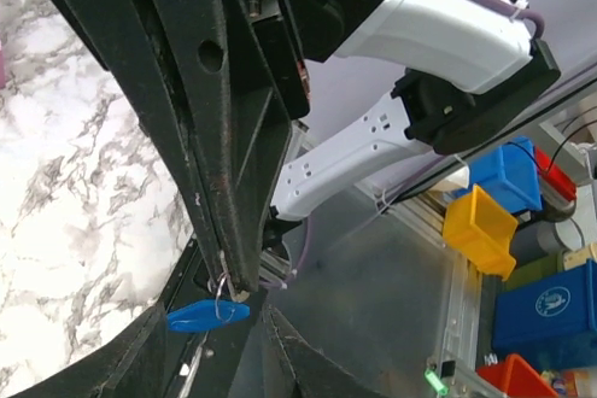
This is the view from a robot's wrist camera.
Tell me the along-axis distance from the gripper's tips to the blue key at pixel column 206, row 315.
about 2.0 cm
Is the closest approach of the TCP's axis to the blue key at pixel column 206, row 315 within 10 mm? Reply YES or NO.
NO
